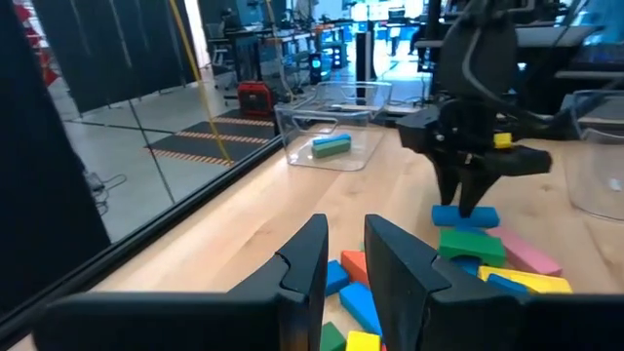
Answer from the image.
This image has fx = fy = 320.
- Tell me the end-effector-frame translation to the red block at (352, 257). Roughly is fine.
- Right: 26mm / down: 123mm / forward: 168mm.
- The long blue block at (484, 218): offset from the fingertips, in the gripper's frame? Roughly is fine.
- Right: 189mm / down: 115mm / forward: 236mm.
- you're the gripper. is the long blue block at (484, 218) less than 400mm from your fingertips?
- Yes.
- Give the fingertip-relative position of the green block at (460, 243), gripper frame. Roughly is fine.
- Right: 135mm / down: 113mm / forward: 178mm.
